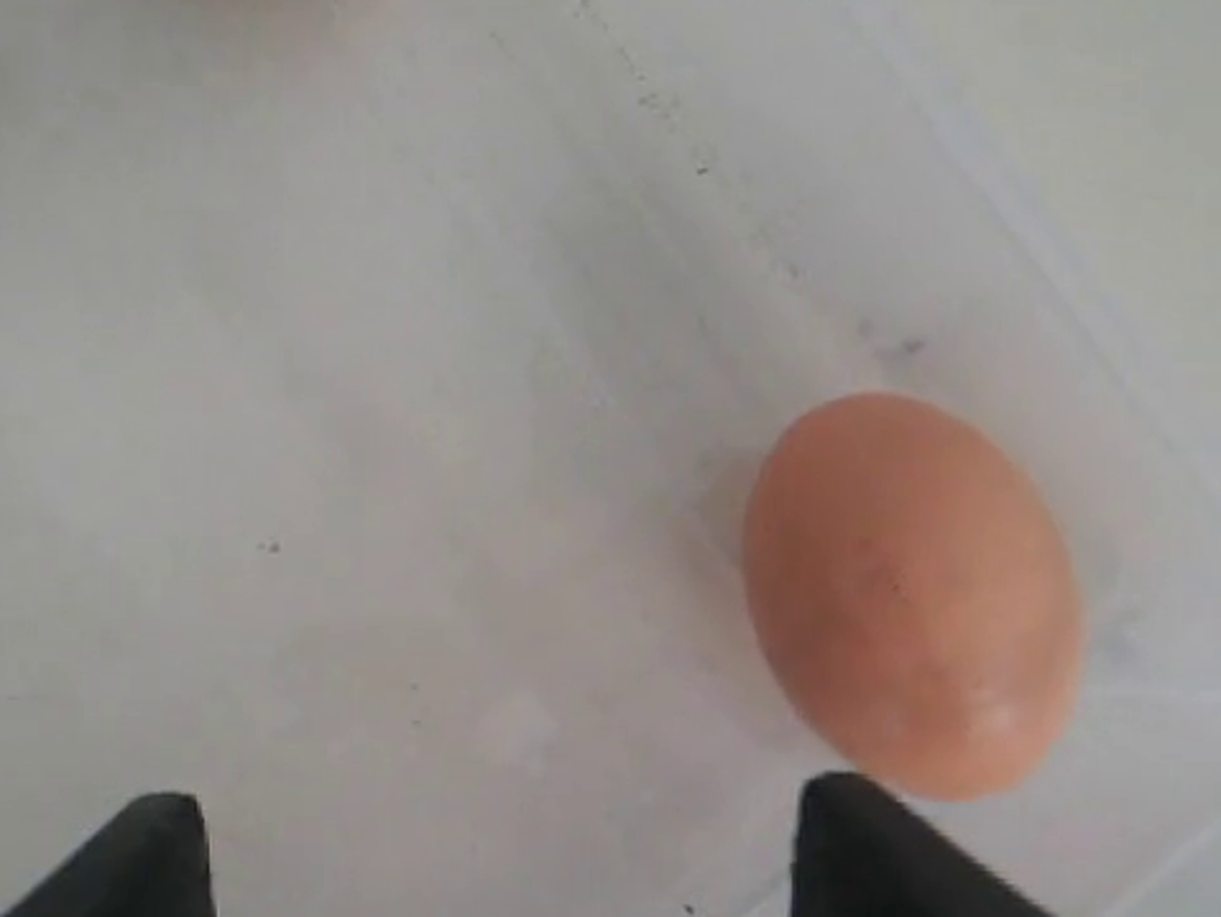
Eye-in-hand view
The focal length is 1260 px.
**To pick up the egg at (915, 591), how wide is it across? In millimetres, please.**
Just about 46 millimeters.

**For this image, determine the depth of the egg at (915, 591). In millimetres, please.**
It's about 165 millimeters away.

